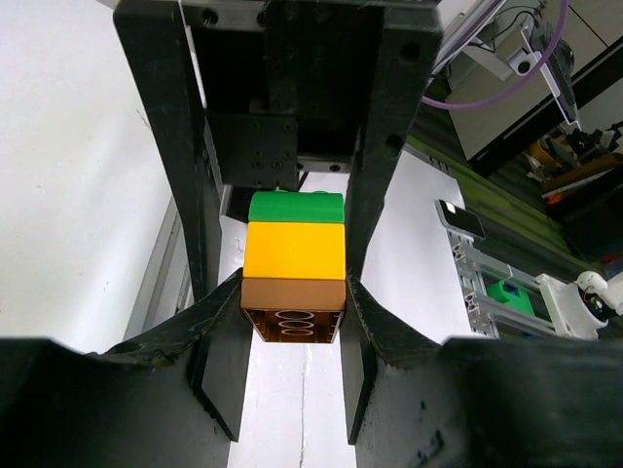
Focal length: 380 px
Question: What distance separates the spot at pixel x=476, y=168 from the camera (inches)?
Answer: Somewhere near 140.3 in.

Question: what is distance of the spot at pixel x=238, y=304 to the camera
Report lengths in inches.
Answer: I'd say 4.5 in.

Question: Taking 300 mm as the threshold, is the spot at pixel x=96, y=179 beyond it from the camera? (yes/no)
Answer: Yes.

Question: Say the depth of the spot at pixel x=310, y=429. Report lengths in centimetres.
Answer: Looks like 44.7 cm.

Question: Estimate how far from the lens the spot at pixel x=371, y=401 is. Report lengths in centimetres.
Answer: Somewhere near 6.3 cm.

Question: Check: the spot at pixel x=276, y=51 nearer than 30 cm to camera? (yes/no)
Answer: Yes.

